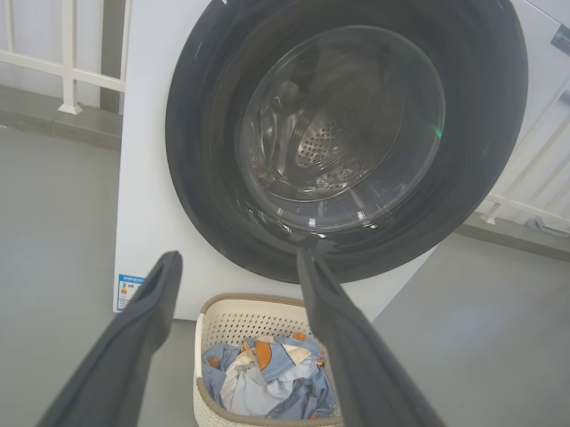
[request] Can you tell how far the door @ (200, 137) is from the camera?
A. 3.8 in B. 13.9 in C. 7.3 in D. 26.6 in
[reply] B.
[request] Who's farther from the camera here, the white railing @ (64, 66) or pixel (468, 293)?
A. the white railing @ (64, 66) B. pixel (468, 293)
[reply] B.
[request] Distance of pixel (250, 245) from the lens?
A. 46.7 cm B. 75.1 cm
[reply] A.
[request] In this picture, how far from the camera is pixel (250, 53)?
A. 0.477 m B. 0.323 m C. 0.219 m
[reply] B.
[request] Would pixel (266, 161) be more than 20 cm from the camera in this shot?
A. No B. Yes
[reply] B.
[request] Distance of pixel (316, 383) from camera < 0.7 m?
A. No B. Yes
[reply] B.
